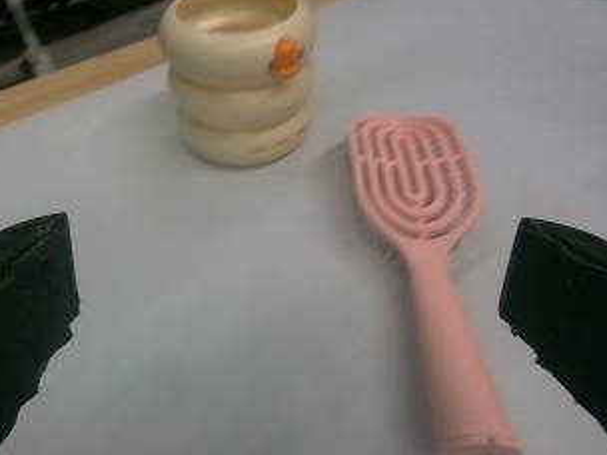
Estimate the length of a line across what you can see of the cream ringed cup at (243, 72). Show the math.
Real size ≈ 9.6 cm
Endpoints: (168, 72), (312, 72)
Size in pixels = 312 - 168 = 144 px
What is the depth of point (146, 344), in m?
0.233
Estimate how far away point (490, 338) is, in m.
0.226
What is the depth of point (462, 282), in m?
0.248
